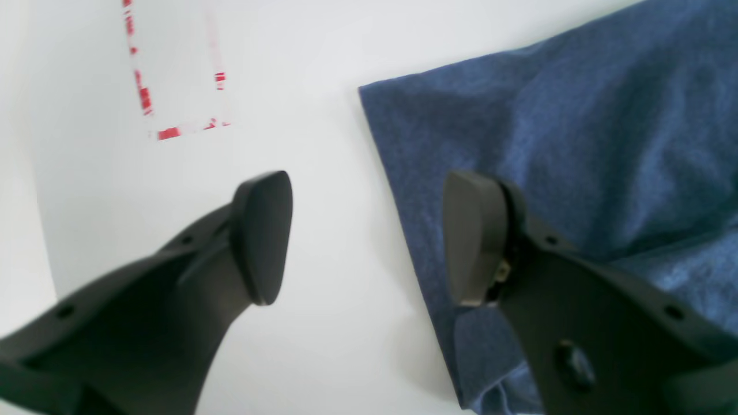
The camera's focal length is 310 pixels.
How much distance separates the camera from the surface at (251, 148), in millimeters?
Approximately 261 mm.
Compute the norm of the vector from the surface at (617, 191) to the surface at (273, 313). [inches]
Approximately 10.8 in.
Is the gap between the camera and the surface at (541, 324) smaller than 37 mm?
No.
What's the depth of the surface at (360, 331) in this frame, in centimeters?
Approximately 25.0 cm.
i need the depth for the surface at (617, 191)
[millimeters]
Approximately 204 mm.
